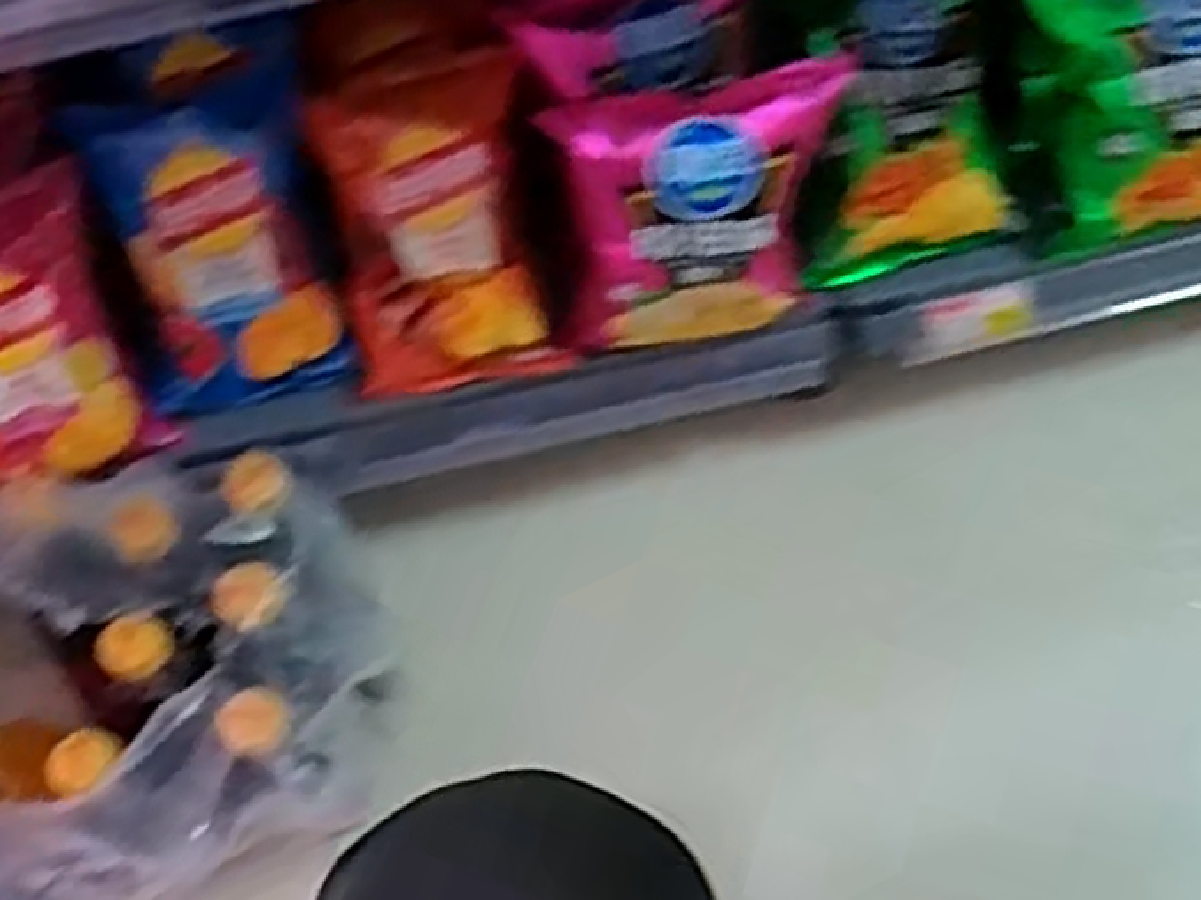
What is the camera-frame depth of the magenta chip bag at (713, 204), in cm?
73.2
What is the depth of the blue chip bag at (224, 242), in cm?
76.8
